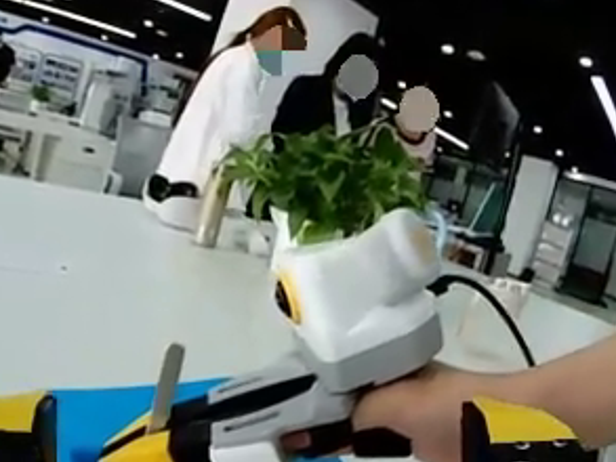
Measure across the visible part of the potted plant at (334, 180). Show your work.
Actual size ≈ 32.1 cm
Edges: (250, 195), (418, 167)
Size in pixels = √((418 - 250)² + (195 - 167)²) = 170 px
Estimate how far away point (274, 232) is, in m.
0.989
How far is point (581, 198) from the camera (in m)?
4.405
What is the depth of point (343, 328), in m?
0.186
